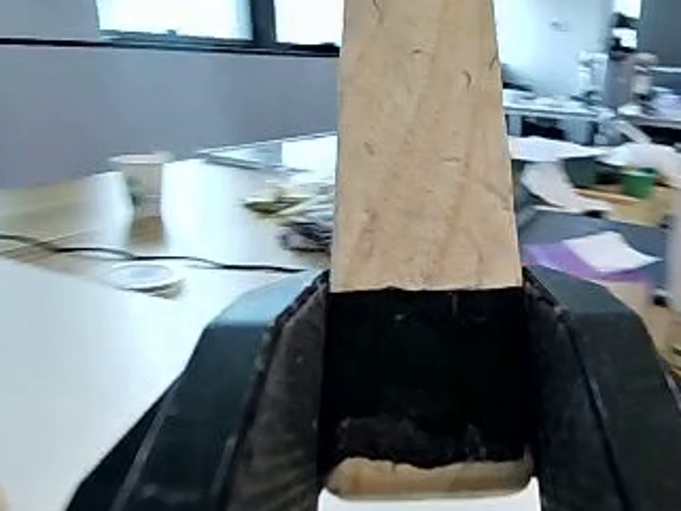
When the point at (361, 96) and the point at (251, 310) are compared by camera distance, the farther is the point at (361, 96).
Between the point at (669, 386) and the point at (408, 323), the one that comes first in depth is the point at (669, 386).
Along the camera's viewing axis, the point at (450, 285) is four inches out.
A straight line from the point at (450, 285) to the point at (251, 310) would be one inch long.
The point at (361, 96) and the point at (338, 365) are two inches apart.
